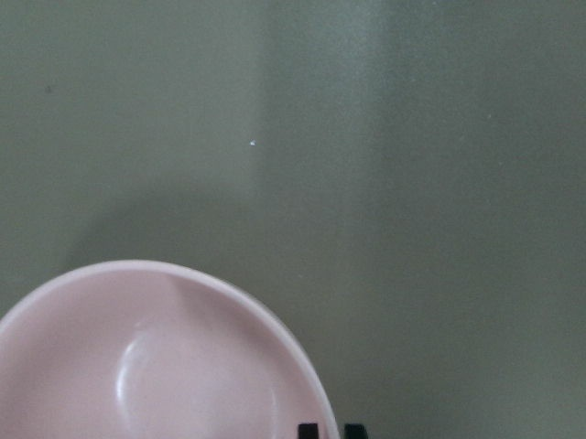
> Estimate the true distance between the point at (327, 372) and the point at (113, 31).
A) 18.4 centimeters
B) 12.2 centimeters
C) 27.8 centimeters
A
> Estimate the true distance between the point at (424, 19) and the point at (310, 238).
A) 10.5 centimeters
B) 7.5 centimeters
A
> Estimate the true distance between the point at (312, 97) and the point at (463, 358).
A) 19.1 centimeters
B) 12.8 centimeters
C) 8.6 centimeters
B
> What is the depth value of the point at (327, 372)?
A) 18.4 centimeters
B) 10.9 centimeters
A
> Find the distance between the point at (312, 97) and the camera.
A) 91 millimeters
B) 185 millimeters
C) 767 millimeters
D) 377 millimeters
B
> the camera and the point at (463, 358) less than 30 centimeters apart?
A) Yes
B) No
A
